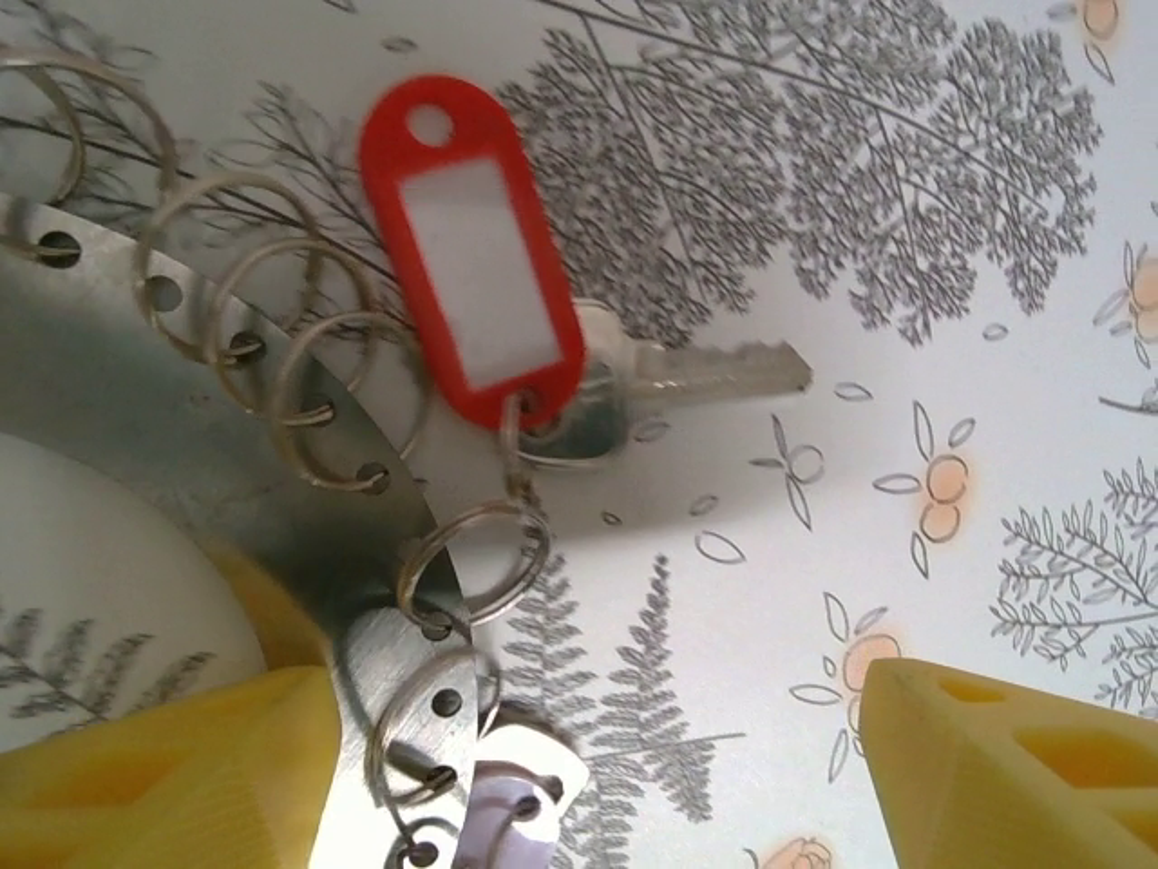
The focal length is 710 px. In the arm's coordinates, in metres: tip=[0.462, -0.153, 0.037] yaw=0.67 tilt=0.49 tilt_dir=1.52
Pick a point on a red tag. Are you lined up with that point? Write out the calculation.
Red tag: pixel (464, 227)
Spot straight below the gripper: (559, 645)
Gap right in the picture ≈ -0.013 m
Gap up in the picture ≈ 0.064 m
Picture right, in the arm's axes = (cos(yaw), sin(yaw)) = (cos(0.67), sin(0.67)) = (0.784, 0.621)
Picture up, in the arm's axes = (-sin(yaw), cos(yaw)) = (-0.621, 0.784)
Move = gap right · picture right + gap up · picture up = -0.013 · (0.784, 0.621) + 0.064 · (-0.621, 0.784) = (-0.050, 0.042) m
New position = tip + move = (0.462, -0.153) + (-0.050, 0.042) = (0.412, -0.111) m
Length of the move = √((-0.050)² + 0.042²) = 0.065 m
Lined up (within 0.02 m)? 0.065 ≥ 0.02, so no
